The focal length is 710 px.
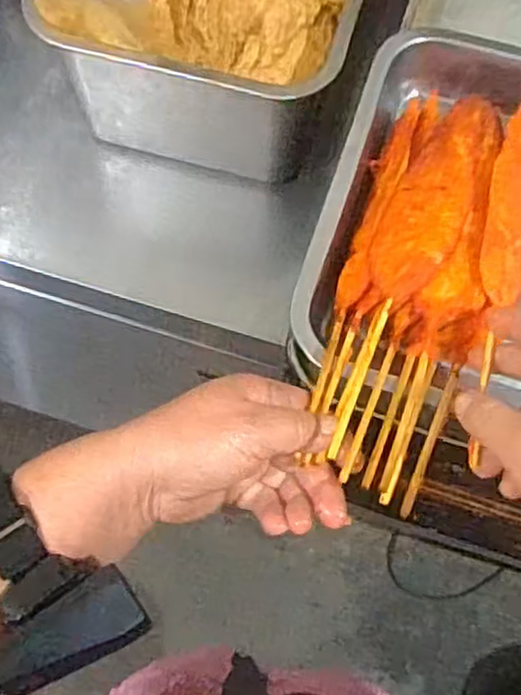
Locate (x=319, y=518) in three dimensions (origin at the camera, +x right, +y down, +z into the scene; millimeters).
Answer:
(30, 87, 356)

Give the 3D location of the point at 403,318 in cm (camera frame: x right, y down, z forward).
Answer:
(8.2, -1.6, 41.4)

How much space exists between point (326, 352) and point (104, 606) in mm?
183

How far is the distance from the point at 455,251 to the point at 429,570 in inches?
42.56

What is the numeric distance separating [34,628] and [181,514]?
3.49 inches

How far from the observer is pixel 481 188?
0.435 metres

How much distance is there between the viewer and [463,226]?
1.373ft

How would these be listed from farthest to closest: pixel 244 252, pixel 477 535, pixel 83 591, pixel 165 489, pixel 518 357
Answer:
pixel 244 252 > pixel 477 535 > pixel 518 357 > pixel 165 489 > pixel 83 591

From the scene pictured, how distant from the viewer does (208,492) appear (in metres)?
0.346

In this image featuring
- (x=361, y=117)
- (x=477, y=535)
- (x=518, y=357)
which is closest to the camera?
(x=518, y=357)

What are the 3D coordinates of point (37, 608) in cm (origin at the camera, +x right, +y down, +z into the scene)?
(-9.8, 11.5, 30.4)

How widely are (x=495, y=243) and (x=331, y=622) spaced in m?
1.078

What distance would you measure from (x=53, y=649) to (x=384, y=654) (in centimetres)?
115.1

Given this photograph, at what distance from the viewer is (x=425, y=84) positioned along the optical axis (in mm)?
529

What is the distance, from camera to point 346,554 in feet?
4.458

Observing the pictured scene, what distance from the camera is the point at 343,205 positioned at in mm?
447

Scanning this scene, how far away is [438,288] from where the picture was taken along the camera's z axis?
15.55 inches

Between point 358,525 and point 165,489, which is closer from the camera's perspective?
point 165,489

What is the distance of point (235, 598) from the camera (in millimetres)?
1297

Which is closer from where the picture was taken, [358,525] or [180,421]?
[180,421]

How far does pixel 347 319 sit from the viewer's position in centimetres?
41.6

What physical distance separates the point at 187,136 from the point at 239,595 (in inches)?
35.79

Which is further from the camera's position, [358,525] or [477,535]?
[358,525]
